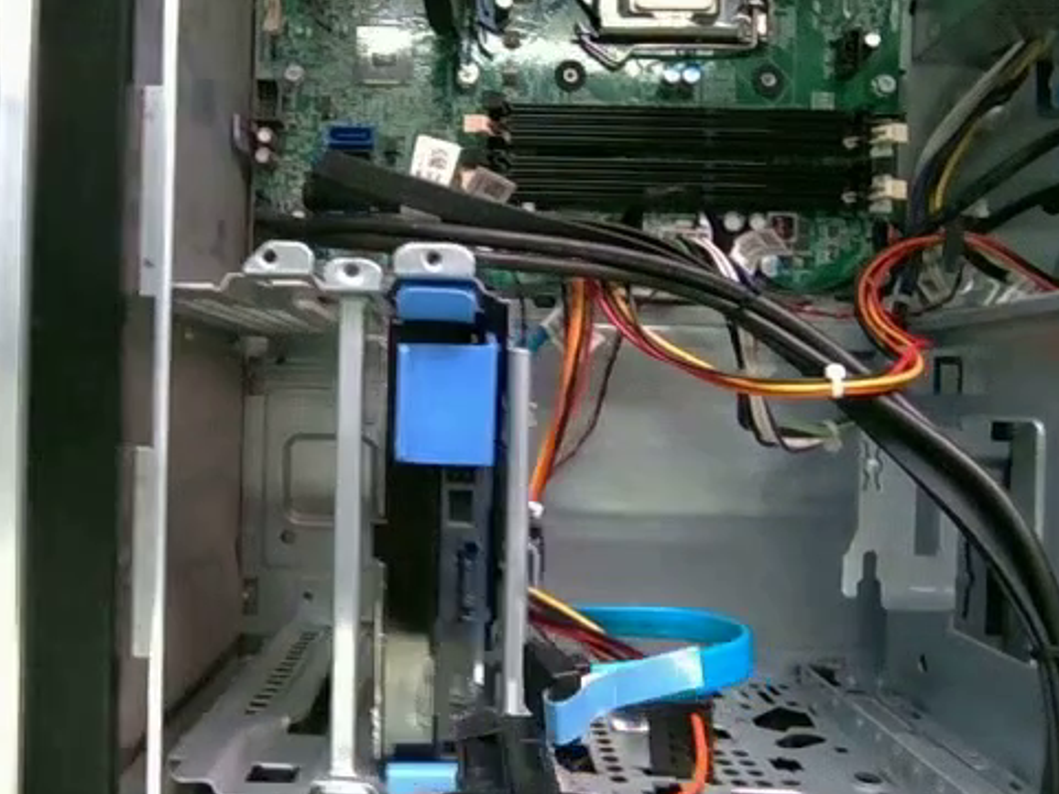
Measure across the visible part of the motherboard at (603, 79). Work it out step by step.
Actual size ≈ 24.1 cm
Opposite edges: (258, 79), (901, 79)
Size in the image = 901 - 258 = 643 px
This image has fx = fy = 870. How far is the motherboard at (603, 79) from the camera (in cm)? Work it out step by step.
Depth = focal length * actual size / size in the image = 870 * 24.1 / 643 = 32.6 cm
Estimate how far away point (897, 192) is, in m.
0.31
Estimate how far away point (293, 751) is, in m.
0.21
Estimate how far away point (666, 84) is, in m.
0.33
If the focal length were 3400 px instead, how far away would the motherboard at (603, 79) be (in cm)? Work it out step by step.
Depth = focal length * actual size / size in the image = 3400 * 24.1 / 643 = 127.4 cm
